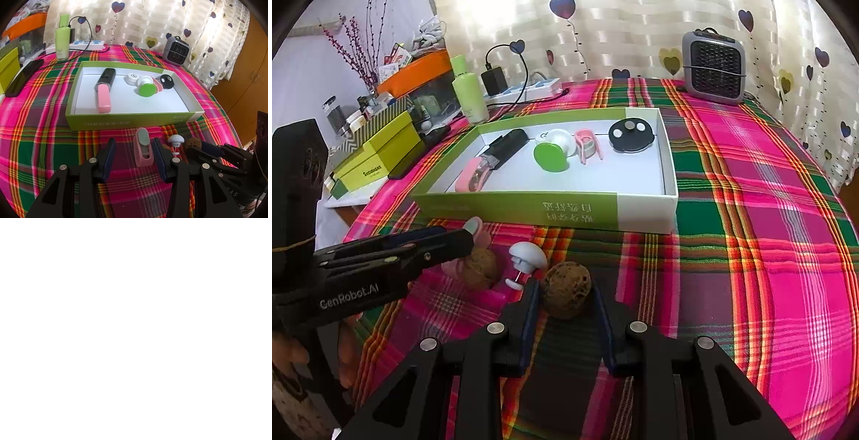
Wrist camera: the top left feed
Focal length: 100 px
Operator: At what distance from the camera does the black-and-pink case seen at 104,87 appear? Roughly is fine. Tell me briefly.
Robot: About 16 cm.
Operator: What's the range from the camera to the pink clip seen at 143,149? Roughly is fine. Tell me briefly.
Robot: Estimated at 12 cm.
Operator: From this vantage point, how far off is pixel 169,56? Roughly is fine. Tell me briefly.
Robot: About 39 cm.
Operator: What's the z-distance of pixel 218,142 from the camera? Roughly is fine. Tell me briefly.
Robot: Roughly 18 cm.
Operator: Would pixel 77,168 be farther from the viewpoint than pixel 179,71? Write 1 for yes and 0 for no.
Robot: 0
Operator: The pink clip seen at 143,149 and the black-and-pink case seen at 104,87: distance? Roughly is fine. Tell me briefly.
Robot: 11 cm
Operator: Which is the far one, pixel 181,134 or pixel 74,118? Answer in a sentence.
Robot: Pixel 181,134 is farther.
